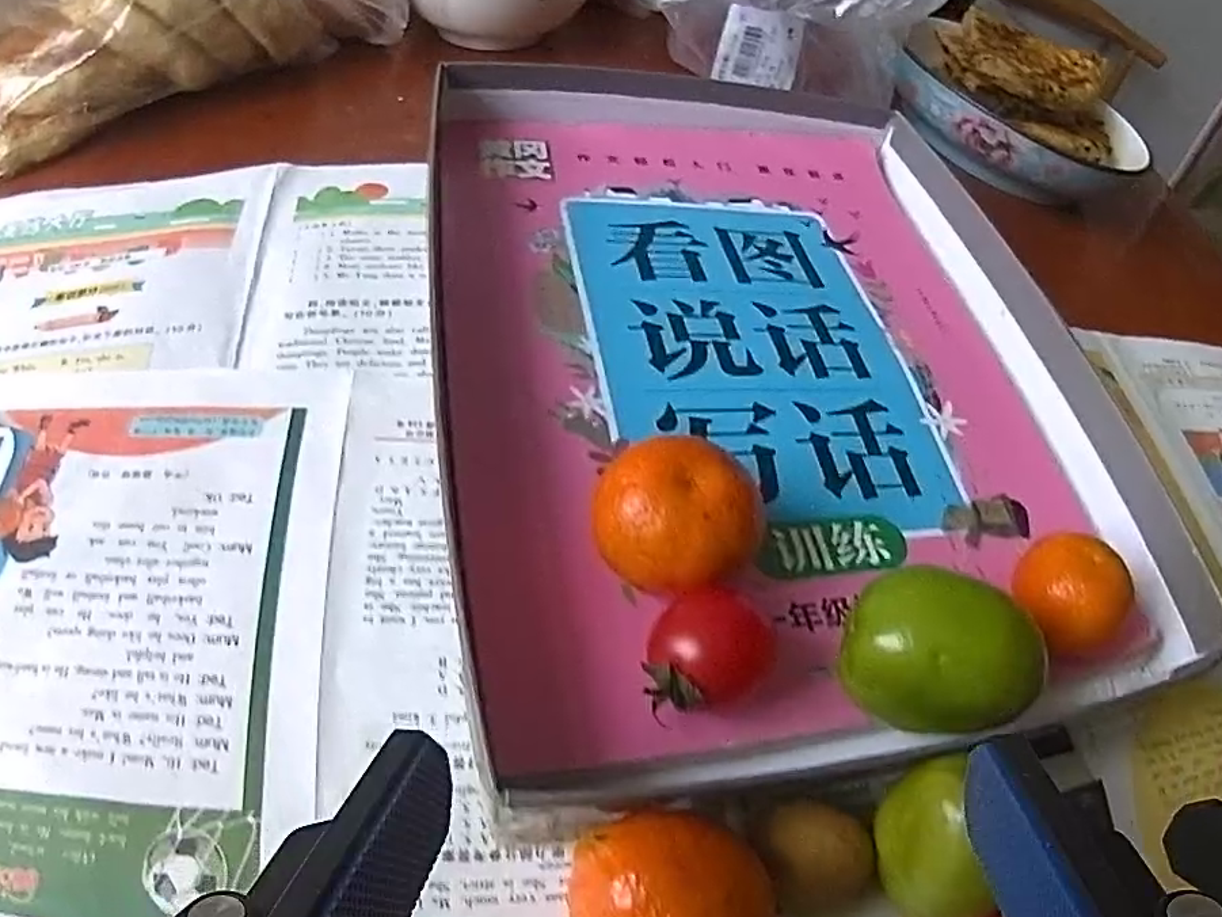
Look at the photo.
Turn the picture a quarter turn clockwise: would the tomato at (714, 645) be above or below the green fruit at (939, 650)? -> above
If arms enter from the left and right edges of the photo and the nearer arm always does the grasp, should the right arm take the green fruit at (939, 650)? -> yes
